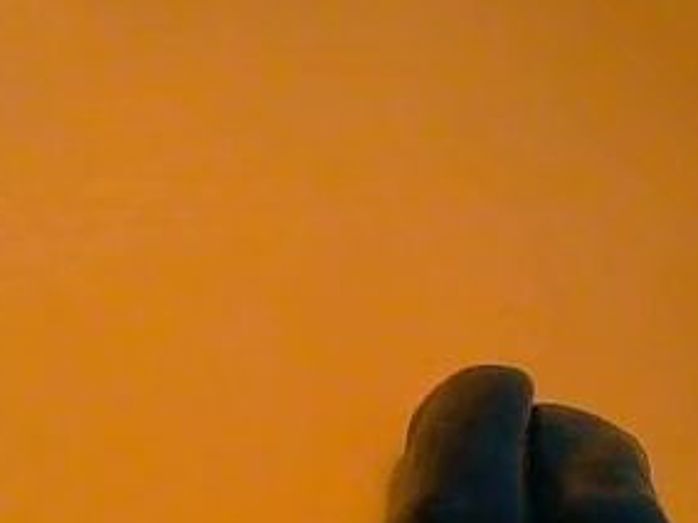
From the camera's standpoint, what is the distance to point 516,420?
0.084 meters

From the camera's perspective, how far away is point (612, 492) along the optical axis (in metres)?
0.071

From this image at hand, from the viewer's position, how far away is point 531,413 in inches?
3.56

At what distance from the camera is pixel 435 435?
0.082 m

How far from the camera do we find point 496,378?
0.307 ft

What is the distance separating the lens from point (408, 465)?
0.270 ft

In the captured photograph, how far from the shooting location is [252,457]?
118 mm

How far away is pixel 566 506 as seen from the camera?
2.76 inches
